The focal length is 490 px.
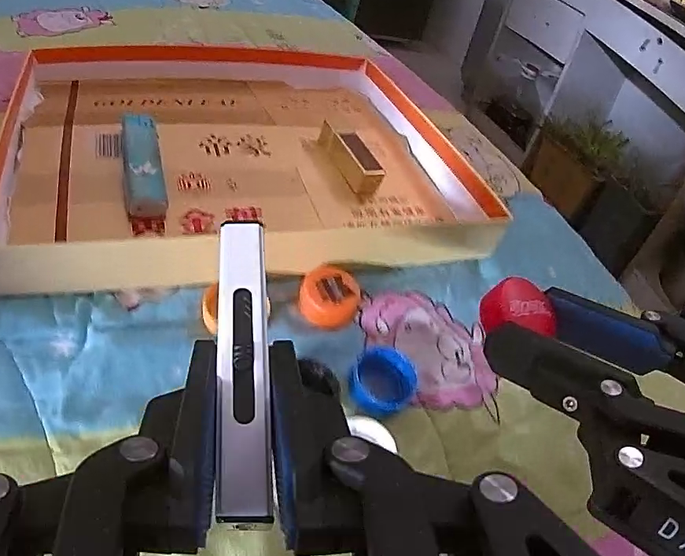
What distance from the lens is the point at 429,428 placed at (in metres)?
0.215

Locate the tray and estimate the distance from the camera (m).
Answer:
[180, 262], 0.211 m

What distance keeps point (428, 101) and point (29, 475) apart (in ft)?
1.553

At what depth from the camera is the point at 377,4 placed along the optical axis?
204.5cm

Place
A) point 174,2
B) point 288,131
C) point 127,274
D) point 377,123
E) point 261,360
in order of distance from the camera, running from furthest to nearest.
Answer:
point 174,2, point 377,123, point 288,131, point 127,274, point 261,360

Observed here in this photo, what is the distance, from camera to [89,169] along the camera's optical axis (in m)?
0.251

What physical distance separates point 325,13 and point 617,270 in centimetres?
109.5

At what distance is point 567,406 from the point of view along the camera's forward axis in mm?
132

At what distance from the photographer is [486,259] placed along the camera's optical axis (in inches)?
12.38

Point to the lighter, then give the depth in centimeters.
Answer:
(243, 311), 11.2 centimeters

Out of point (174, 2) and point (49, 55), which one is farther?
point (174, 2)

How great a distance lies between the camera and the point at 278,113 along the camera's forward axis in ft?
1.168

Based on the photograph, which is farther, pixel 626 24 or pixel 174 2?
pixel 626 24

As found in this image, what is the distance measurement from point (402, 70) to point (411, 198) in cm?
26.8

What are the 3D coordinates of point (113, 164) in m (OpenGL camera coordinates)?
(-0.136, 0.067, -0.260)

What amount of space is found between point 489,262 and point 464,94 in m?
1.832

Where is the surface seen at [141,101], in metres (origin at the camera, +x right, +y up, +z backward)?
(-0.149, 0.134, -0.325)

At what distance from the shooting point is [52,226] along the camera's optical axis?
0.220 m

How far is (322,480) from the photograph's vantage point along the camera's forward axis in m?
0.075
